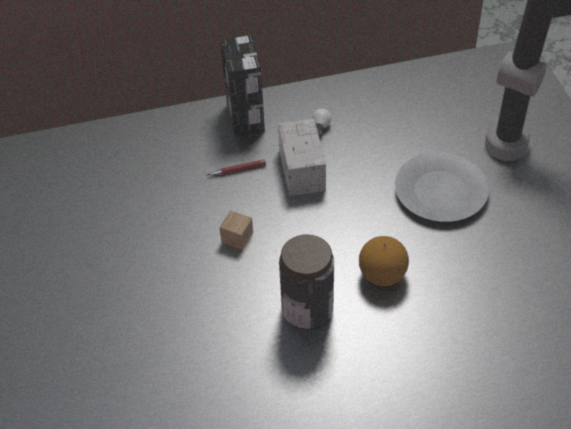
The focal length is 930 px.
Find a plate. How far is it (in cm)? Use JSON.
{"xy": [442, 186], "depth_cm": 169.7}
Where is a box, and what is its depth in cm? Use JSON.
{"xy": [243, 85], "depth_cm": 170.6}
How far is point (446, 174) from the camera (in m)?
1.717
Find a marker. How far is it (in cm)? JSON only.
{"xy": [239, 167], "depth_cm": 173.3}
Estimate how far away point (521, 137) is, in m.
1.728
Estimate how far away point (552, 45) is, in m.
3.059
